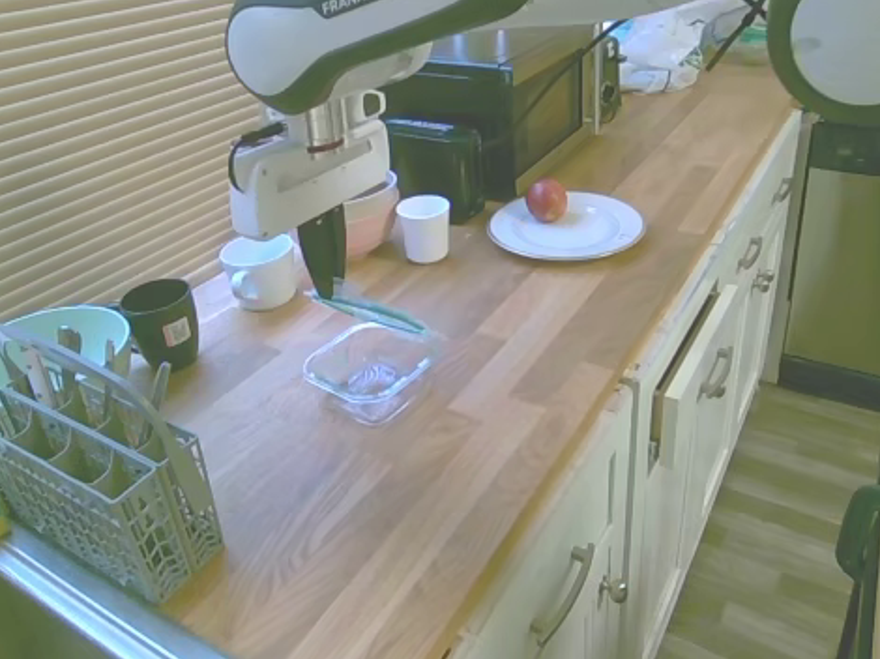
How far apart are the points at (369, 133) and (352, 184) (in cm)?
5.7
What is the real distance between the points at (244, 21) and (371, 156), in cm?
26.2
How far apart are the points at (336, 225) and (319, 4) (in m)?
0.295
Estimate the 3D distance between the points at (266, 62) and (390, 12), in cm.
10.7
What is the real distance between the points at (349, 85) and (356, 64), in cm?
5.5
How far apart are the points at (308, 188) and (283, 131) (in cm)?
5.9
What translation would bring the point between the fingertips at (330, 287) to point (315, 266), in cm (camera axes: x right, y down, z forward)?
-1.2, -2.3, -2.1
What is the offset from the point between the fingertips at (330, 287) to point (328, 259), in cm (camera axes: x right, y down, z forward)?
0.3, -3.0, -2.9
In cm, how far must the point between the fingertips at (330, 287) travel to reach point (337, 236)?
5.9
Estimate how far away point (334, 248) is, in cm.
76.2
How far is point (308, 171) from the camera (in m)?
0.699
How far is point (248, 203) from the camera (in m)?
0.650
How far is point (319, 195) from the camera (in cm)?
71.5
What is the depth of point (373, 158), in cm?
77.8
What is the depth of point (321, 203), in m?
0.719
